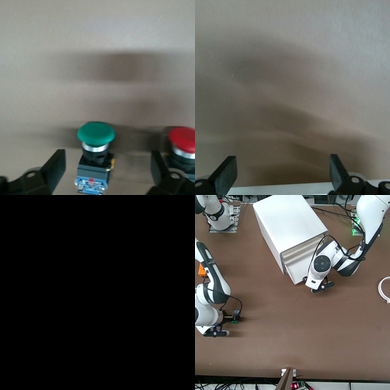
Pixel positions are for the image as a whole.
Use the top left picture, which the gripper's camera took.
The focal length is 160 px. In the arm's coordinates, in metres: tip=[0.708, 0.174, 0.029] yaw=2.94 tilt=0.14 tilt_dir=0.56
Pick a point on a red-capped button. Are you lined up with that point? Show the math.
Red-capped button: pixel (189, 148)
Spot straight below the gripper: (113, 141)
Gap right in the picture ≈ 0.080 m
Gap up in the picture ≈ 0.010 m (as if seen from straight overhead; perspective puts the point's pixel below the landing spot)
Picture right, in the arm's axes = (cos(yaw), sin(yaw)) = (cos(2.94), sin(2.94)) = (-0.980, 0.200)
Picture up, in the arm's axes = (-sin(yaw), cos(yaw)) = (-0.200, -0.980)
Move = gap right * picture right + gap up * picture up = 0.080 * (-0.980, 0.200) + 0.010 * (-0.200, -0.980) = (-0.080, 0.006) m
Target = tip + move = (0.708, 0.174) + (-0.080, 0.006) = (0.628, 0.180) m
Distance to move = sqrt((-0.080)^2 + 0.006^2) = 0.080 m
Lined up (within 0.02 m)? 0.080 >= 0.02, so no
